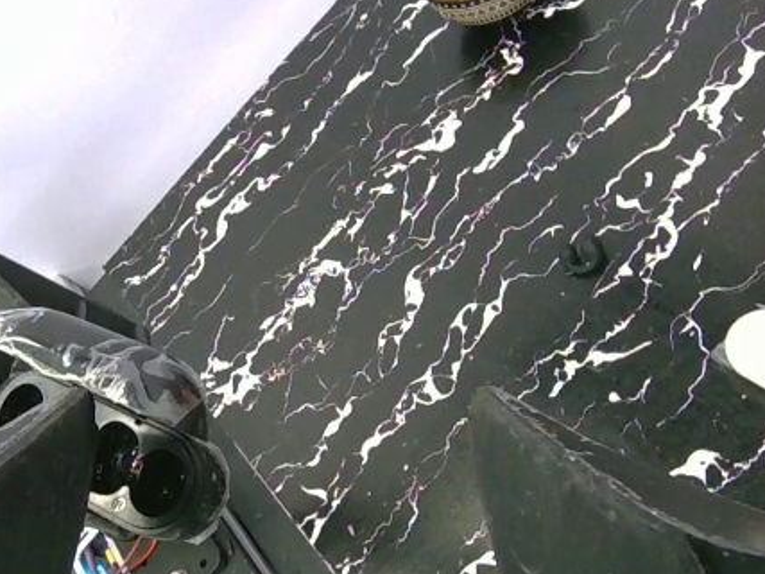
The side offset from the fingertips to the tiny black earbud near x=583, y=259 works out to 19 centimeters to the right.
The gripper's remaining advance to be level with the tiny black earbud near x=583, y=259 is 23 centimeters.
